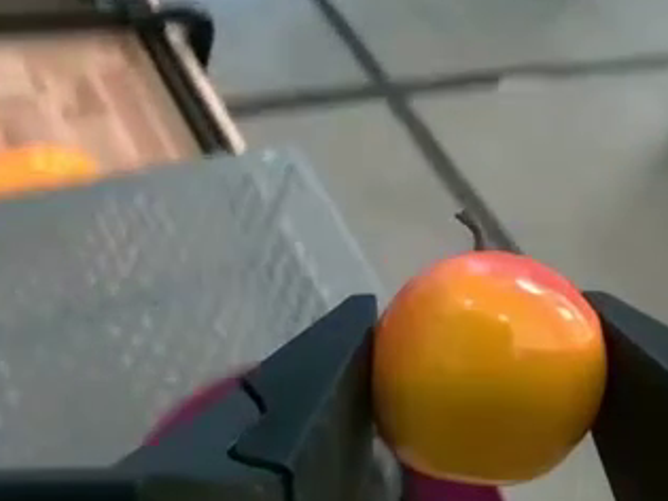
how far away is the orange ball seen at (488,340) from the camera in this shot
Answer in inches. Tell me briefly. The orange ball seen at (488,340) sits about 3.4 inches away.
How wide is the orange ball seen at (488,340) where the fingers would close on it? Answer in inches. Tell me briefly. Roughly 1.2 inches.
